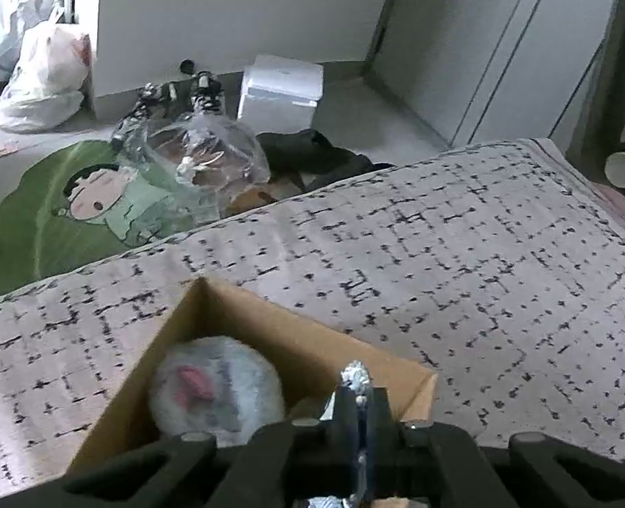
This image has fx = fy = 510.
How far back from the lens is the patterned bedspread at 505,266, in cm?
49.2 centimeters.
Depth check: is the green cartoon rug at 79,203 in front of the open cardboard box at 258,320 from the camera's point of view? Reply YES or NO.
NO.
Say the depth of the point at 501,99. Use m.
1.289 meters.
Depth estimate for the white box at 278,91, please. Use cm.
127.0 centimeters.
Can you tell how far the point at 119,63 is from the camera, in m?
1.202 meters.
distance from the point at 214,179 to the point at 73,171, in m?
0.349 meters.
